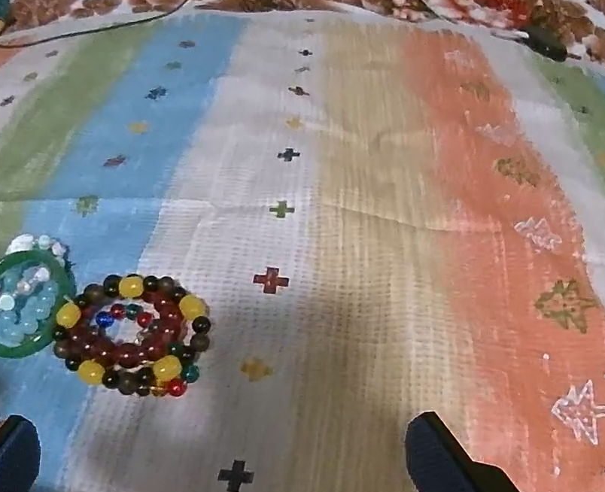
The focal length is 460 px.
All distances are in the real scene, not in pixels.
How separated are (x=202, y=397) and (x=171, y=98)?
1.032 feet

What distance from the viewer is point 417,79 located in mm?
466

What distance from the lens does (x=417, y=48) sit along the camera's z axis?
0.53 m

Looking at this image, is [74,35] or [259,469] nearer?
[259,469]

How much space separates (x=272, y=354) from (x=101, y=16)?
64.2 cm

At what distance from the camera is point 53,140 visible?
383mm

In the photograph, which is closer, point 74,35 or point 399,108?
point 399,108

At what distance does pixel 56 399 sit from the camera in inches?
8.42

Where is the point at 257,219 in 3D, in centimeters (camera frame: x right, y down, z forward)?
(-2.9, -1.8, 30.5)

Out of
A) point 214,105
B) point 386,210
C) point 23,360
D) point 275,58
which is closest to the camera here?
point 23,360

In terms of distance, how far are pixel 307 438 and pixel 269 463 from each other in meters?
0.02

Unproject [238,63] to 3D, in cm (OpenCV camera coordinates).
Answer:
(-6.4, -20.1, 47.7)

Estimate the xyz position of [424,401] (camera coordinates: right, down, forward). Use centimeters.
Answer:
(6.4, 7.7, 22.2)

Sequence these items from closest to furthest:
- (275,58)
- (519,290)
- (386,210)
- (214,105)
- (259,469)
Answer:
(259,469) → (519,290) → (386,210) → (214,105) → (275,58)

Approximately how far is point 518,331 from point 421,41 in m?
0.43

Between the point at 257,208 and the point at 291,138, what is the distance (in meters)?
0.09

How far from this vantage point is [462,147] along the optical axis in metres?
0.38

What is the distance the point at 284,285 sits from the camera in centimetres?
26.8

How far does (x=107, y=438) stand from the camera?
0.661 feet

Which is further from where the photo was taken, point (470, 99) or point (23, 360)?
point (470, 99)

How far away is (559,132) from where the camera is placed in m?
0.42

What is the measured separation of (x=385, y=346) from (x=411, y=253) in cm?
7.1

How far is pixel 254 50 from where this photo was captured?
50.3 centimetres
